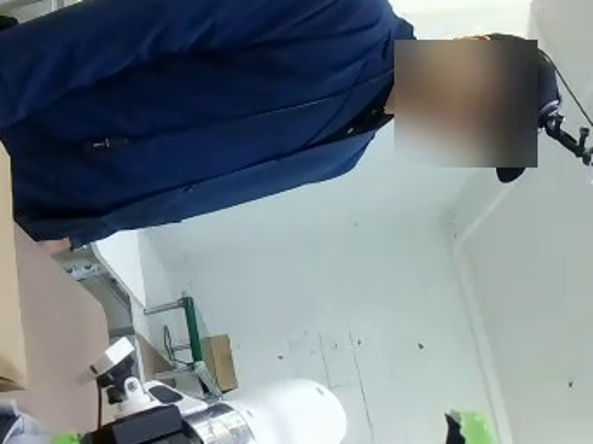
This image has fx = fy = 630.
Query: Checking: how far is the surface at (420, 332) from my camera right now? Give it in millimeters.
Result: 3489 millimeters
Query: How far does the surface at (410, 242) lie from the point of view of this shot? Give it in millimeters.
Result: 3773 millimeters
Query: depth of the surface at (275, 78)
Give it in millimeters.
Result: 821 millimeters
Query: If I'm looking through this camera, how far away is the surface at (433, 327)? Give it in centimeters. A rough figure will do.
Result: 351 centimeters
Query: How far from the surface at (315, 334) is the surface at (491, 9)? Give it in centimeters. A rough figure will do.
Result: 199 centimeters
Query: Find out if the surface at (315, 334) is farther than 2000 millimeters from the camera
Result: yes
